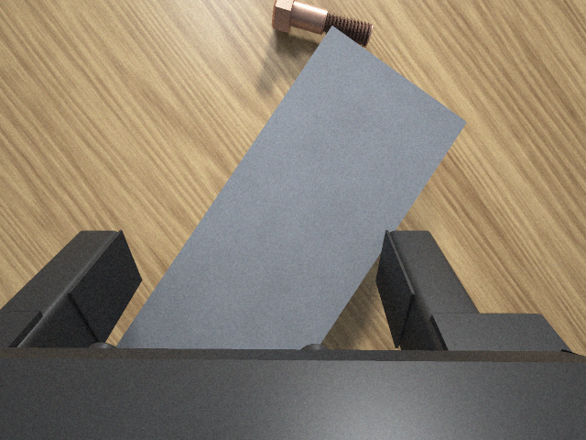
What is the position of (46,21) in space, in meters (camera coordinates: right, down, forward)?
(-0.111, -0.089, 0.135)

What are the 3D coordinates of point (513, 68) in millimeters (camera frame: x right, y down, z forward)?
(107, -74, 146)

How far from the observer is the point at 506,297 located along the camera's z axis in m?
0.15

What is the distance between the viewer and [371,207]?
0.331 ft

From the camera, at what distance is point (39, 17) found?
0.442ft

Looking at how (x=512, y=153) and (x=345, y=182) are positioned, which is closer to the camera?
(x=345, y=182)

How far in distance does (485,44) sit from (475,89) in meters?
0.02

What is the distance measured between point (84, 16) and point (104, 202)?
0.08 meters

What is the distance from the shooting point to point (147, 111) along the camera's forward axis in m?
0.14

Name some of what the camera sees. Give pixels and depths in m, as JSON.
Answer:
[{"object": "bolt", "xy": [317, 20], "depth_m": 0.129}, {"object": "block", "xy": [302, 210], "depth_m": 0.100}]

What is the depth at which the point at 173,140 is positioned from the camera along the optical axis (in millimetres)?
138

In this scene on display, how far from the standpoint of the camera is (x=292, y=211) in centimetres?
10.0

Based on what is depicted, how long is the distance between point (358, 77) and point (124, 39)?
111 mm

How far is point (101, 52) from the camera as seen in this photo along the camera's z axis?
0.447 feet

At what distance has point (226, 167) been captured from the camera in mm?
140

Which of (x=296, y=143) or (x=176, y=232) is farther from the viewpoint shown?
(x=176, y=232)
